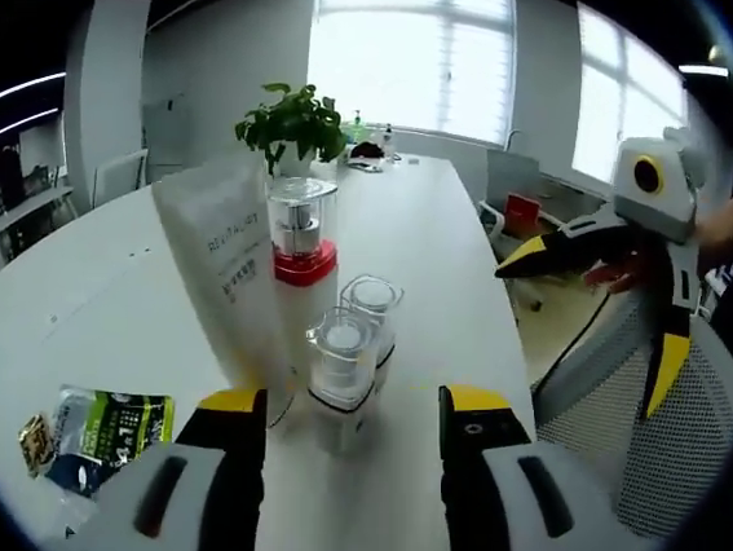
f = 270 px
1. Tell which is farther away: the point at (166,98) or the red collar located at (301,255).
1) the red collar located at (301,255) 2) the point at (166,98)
2
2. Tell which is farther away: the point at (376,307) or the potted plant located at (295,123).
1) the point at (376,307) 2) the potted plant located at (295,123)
2
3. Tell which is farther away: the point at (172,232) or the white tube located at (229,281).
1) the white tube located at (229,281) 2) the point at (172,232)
1
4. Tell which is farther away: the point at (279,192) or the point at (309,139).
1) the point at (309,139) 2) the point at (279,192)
1
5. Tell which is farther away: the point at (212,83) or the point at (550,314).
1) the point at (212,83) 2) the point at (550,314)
1
